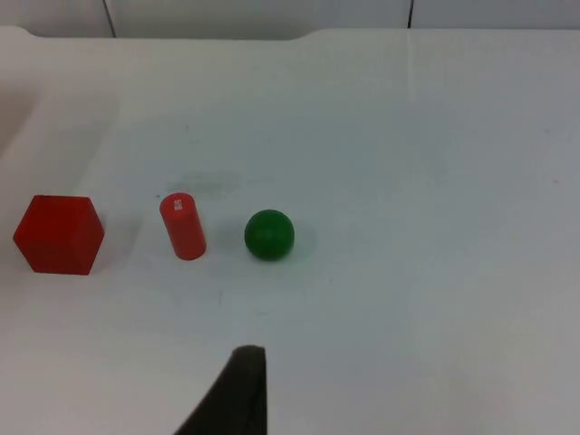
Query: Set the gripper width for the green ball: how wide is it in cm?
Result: about 4.2cm
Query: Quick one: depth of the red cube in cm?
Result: about 44.8cm
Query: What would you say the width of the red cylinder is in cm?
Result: about 2.9cm
